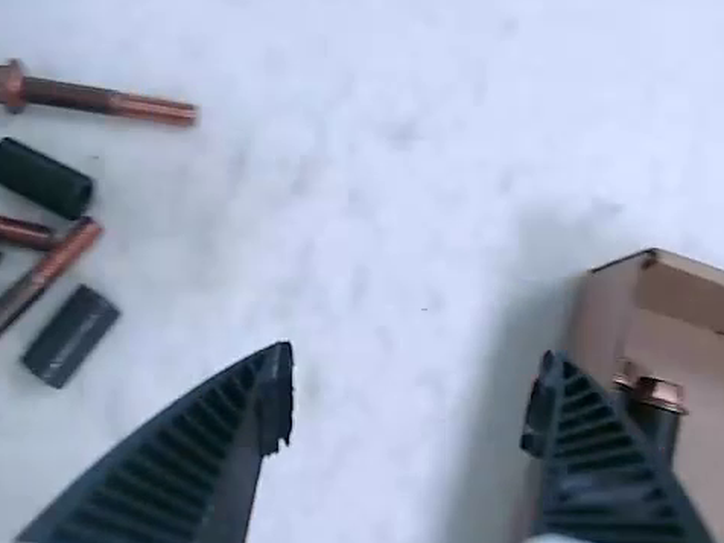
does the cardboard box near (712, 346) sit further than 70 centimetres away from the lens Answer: No.
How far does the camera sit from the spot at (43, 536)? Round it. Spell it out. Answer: Eight centimetres.
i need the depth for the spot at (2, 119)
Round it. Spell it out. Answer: Twenty-five centimetres.
